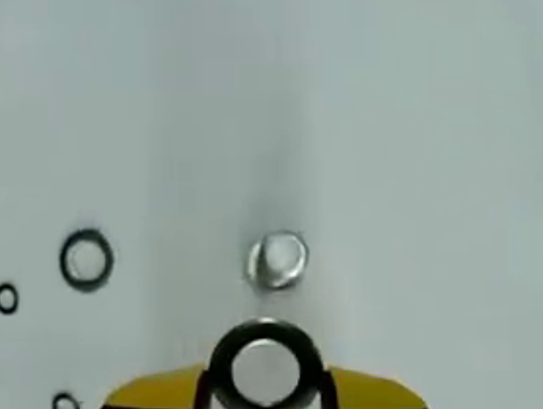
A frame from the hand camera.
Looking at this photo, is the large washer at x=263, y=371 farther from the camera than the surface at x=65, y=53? no
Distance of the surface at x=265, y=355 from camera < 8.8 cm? no
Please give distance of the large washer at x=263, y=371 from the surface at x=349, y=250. around 7.9 cm
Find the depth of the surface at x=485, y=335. around 21.4 cm
